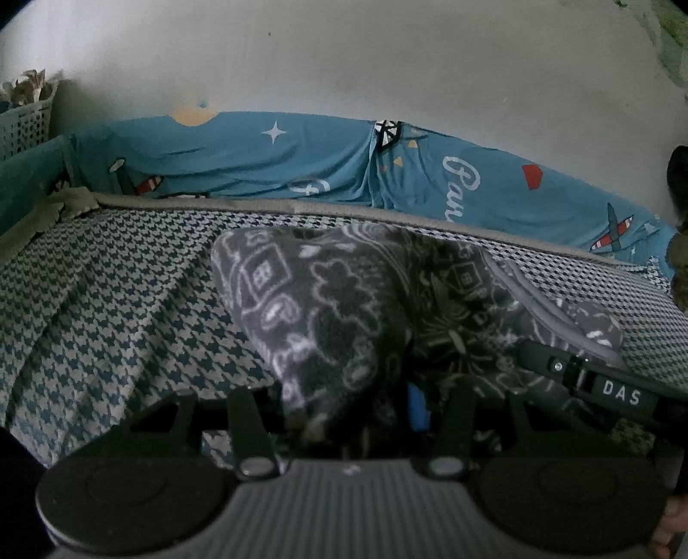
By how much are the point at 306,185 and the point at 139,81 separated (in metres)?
0.502

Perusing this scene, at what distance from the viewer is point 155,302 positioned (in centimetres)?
30.6

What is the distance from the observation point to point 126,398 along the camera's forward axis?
0.204 m

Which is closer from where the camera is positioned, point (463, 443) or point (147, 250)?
point (463, 443)

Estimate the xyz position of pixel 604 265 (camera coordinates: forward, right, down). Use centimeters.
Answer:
(60.4, 62.4, -6.9)

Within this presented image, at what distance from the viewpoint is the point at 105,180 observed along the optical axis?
0.505 meters

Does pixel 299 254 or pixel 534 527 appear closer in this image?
pixel 534 527

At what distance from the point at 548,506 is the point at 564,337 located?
15.7 cm

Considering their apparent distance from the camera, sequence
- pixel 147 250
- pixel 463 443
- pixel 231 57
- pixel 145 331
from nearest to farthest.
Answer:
pixel 463 443
pixel 145 331
pixel 147 250
pixel 231 57

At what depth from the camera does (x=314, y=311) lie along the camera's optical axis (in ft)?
0.374

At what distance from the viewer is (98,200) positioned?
1.585 ft

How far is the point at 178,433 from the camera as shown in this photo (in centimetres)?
6.6

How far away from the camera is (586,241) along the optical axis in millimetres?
624

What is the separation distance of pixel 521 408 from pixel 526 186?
65.3 cm

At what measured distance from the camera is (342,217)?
0.552 meters

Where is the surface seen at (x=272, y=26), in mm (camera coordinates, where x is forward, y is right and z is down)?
(467, -163, -550)

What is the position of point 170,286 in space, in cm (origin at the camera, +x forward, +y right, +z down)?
(33.4, -21.3, -0.9)

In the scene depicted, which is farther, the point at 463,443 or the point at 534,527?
the point at 463,443

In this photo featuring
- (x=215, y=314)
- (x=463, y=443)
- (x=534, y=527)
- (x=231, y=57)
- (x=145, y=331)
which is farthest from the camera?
(x=231, y=57)

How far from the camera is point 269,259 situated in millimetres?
133

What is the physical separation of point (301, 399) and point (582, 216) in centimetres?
79.6

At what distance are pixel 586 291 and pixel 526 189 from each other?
0.250m

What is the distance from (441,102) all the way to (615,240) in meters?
0.587
